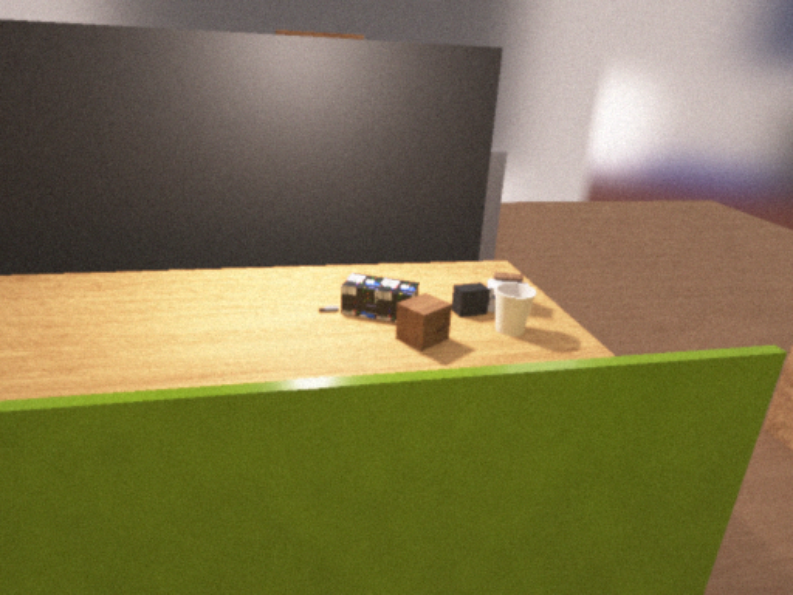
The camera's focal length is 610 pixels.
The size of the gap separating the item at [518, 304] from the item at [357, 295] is 15.4 cm.
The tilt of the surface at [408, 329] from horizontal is 90°.
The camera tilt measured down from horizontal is 23°.
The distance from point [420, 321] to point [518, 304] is 19.4 cm.
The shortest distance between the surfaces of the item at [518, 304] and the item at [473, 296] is 4.1 cm.
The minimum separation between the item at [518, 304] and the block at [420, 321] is 9.6 cm.
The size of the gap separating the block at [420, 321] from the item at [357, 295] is 2.4 cm.
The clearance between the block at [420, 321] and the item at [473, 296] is 8.9 cm.
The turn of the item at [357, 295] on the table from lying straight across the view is 14°.
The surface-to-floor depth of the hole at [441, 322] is 0.6 cm.
